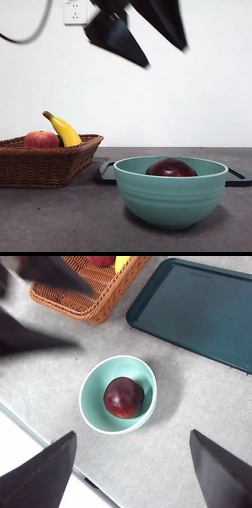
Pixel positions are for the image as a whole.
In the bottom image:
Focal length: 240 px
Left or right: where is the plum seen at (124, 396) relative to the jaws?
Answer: left
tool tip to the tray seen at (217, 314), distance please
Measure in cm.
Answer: about 33.1 cm
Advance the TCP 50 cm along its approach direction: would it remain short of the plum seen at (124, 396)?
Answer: nope
